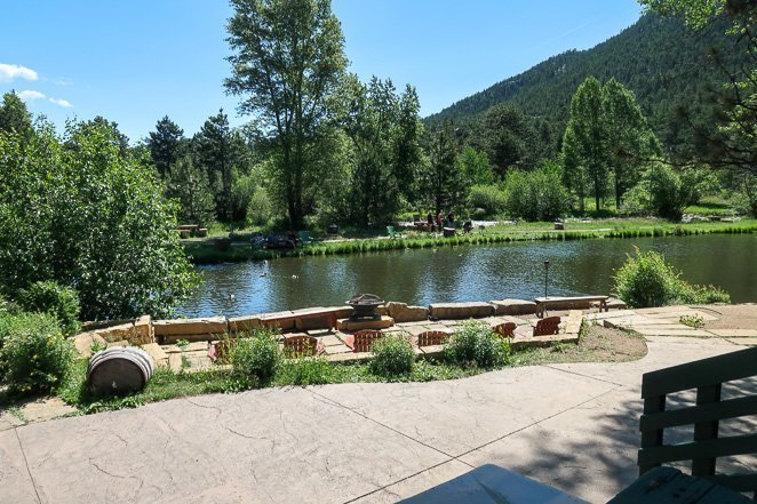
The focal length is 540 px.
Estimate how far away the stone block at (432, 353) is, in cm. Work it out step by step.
Edges: (419, 352), (443, 352)
Physical size ≈ 31.7 cm
Size in pixels = 443 − 419 = 24 px
Depth = focal length × physical size / size in pixels = 540 × 31.7 / 24 = 713.2 cm
